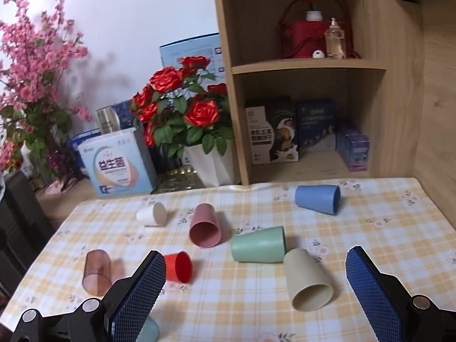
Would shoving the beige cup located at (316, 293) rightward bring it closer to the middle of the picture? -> no
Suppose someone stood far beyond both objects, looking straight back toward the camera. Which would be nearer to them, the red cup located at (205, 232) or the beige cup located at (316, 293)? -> the red cup
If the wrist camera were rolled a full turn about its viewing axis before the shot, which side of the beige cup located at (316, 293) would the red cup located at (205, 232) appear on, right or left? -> left
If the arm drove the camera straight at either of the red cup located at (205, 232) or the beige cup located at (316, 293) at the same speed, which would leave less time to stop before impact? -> the beige cup
